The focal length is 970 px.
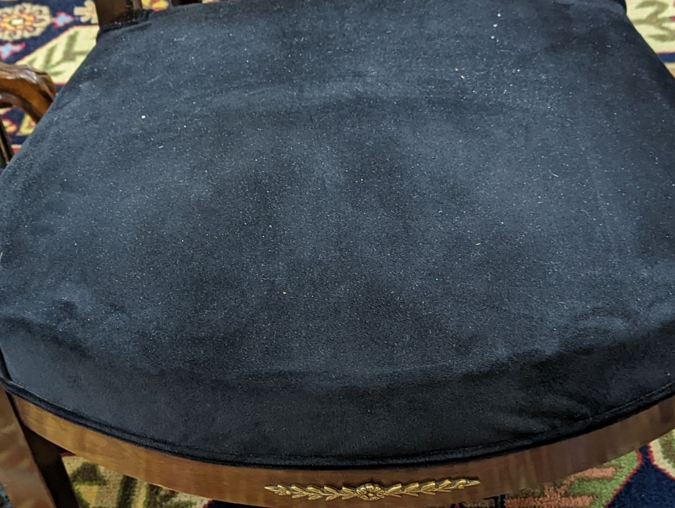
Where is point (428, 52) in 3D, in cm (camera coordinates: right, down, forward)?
(8, -18, 87)

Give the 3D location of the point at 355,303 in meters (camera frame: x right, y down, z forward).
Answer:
(0.01, 0.03, 0.66)

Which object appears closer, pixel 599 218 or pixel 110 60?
pixel 599 218

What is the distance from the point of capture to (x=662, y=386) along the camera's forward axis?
69cm

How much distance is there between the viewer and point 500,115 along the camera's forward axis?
0.79 meters

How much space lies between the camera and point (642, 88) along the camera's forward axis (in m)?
0.82

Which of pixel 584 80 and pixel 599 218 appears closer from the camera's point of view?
pixel 599 218

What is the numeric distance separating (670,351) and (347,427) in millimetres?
229

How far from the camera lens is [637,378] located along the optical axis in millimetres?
675

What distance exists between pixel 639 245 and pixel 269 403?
281mm

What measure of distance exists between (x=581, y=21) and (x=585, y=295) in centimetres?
36

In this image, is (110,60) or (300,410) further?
(110,60)

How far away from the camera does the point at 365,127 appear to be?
78 centimetres

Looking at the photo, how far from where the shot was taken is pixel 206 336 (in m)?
0.66

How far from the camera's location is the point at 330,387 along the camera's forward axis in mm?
640

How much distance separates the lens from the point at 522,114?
79 cm

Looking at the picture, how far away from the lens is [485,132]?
0.77 m

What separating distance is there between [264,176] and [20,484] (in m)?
0.36

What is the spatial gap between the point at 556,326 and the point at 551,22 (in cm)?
38

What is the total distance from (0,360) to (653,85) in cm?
58

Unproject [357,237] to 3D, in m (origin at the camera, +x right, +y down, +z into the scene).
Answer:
(0.01, -0.01, 0.70)
